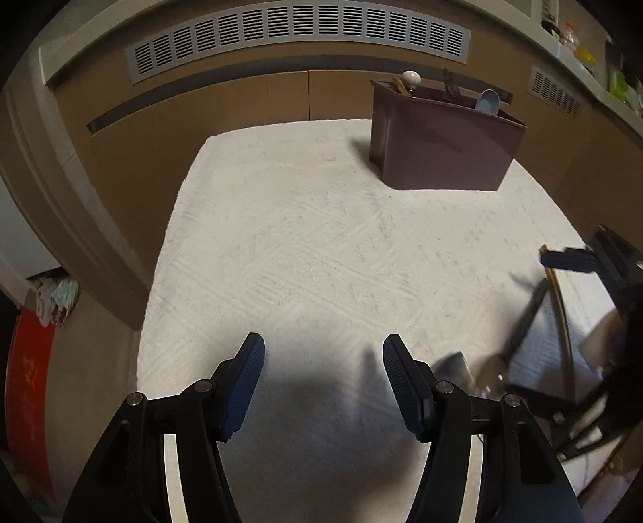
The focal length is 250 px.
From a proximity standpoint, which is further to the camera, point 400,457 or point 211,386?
point 400,457

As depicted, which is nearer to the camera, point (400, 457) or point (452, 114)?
point (400, 457)

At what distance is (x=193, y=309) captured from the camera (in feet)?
0.54

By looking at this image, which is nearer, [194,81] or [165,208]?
[194,81]

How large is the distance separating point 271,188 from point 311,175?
48mm

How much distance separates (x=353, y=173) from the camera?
261mm

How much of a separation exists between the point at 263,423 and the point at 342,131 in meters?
0.37

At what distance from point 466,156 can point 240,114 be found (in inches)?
13.87

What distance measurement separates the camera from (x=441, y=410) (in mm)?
65

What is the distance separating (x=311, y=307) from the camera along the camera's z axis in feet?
0.55

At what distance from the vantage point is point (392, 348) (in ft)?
0.34

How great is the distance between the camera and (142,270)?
57.4 cm

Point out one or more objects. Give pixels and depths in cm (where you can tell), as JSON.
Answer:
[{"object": "scoop", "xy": [454, 366], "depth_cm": 13.9}, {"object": "vent grille", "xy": [297, 31]}, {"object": "maroon utensil holder", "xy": [442, 153], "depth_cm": 20.9}]

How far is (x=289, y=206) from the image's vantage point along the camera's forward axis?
0.23m

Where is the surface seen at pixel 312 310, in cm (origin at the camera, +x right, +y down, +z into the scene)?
(-0.6, 2.6, 16.6)

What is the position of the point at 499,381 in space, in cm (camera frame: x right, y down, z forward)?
(12.5, 7.7, 12.9)

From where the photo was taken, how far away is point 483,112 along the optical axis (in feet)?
0.55

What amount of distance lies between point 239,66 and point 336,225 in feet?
1.07
